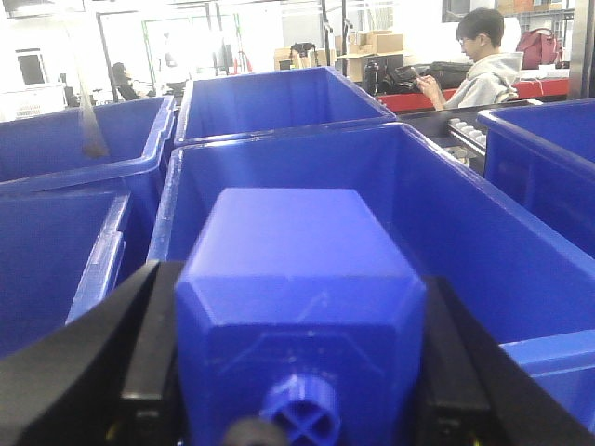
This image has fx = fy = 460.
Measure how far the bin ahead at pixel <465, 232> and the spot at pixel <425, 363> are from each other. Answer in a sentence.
The straight-line distance between the bin ahead at pixel <465, 232> and the spot at pixel <425, 363> is 469 millimeters.
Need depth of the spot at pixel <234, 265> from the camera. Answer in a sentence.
The spot at pixel <234, 265> has a depth from the camera of 82 millimeters.
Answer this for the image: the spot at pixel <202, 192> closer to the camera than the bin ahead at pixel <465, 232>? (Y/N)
N.
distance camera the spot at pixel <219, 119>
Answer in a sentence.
In this image, the depth of the spot at pixel <219, 119> is roughly 1111 millimeters.
